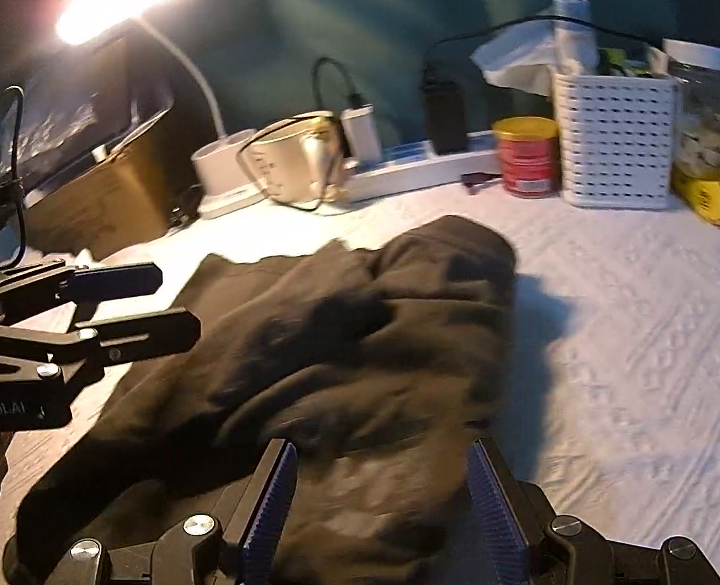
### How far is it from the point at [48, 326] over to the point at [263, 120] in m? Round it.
0.37 metres

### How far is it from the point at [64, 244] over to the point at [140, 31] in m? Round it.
0.31 metres

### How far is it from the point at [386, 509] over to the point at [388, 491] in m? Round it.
0.01 metres

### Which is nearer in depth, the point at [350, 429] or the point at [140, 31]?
the point at [350, 429]

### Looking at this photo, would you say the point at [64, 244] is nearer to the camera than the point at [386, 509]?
nope

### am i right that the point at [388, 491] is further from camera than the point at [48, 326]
nope

